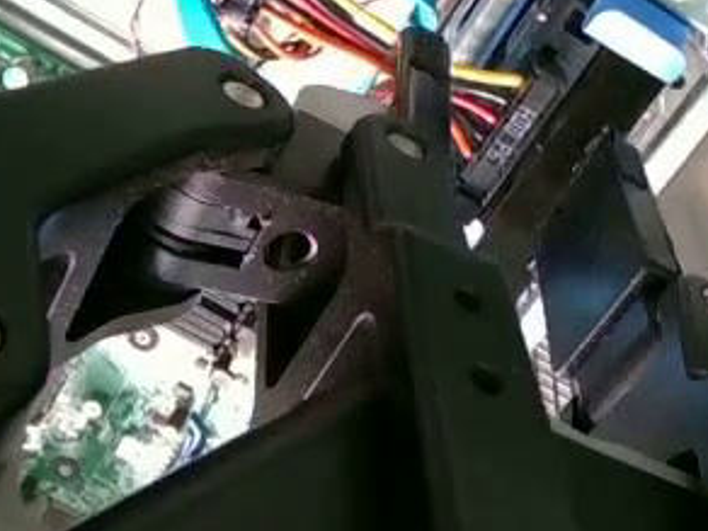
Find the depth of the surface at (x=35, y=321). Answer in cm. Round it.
That's 7 cm.

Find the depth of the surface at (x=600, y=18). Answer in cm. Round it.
That's 14 cm.

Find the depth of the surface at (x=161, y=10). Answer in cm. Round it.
That's 31 cm.

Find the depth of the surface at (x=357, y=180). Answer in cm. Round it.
That's 11 cm.

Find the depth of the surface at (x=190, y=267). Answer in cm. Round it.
That's 10 cm.

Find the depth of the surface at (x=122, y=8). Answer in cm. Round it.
That's 31 cm.

